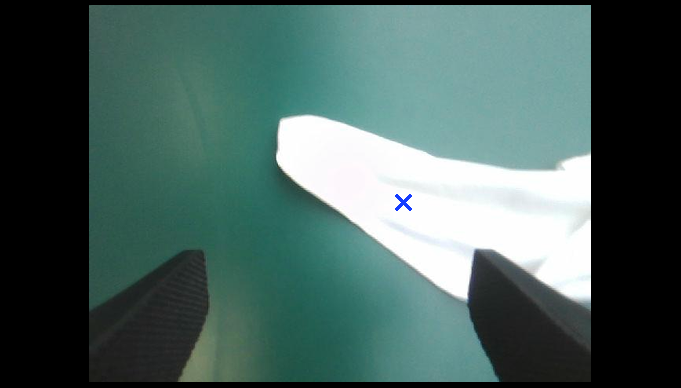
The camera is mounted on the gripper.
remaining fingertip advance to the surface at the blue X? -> Approximately 177 mm.
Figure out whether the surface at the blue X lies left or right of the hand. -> Right.
